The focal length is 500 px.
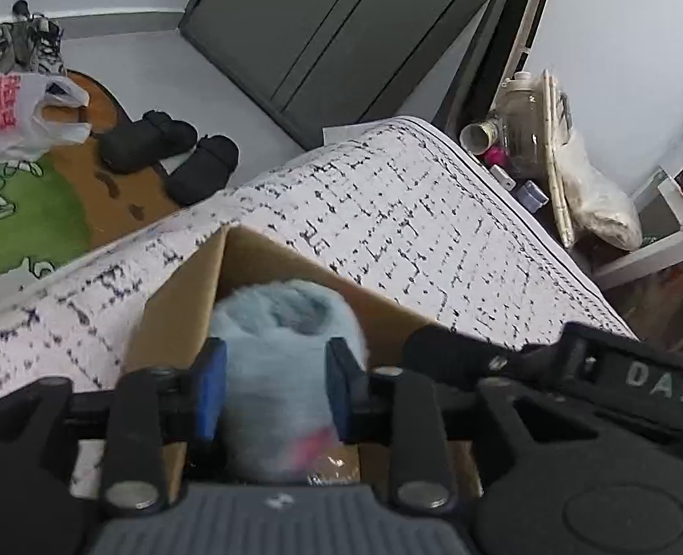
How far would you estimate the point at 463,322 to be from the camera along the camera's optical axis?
1.563 feet

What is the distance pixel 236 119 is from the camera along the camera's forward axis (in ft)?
4.498

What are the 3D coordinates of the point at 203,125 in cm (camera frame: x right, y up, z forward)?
(-36.7, 40.9, 126.3)

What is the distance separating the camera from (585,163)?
98.2 cm

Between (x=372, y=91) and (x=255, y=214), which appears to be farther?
(x=372, y=91)

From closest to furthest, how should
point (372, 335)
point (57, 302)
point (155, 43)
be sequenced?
point (57, 302), point (372, 335), point (155, 43)

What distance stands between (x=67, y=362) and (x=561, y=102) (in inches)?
40.46

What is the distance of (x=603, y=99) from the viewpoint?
1.079 meters

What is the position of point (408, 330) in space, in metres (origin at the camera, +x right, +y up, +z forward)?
(0.040, -0.031, 0.289)

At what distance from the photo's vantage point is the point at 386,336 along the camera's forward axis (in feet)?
0.955

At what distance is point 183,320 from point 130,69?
1289 mm

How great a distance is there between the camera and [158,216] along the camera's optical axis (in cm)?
96.0

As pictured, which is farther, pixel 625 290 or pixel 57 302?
pixel 625 290

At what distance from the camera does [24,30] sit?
867mm

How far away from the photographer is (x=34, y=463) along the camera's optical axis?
6.0 centimetres

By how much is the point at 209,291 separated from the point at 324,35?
4.347 ft

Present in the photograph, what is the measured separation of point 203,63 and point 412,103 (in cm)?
69.2
